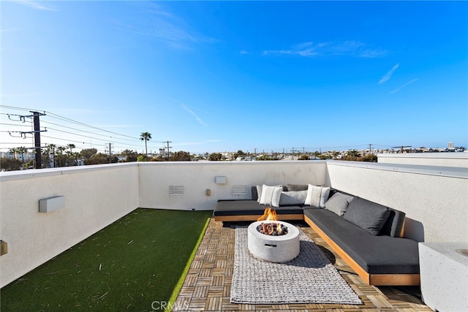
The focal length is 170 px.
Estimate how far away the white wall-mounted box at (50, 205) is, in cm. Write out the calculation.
Edge pixels: (38, 206), (65, 201)
Real size ~ 38.8 cm
Size in the image = sqrt((65 - 38)**2 + (206 - 201)**2) = 27 px
Distance = focal length * real size / size in the image = 170 * 38.8 / 27 = 244.3 cm
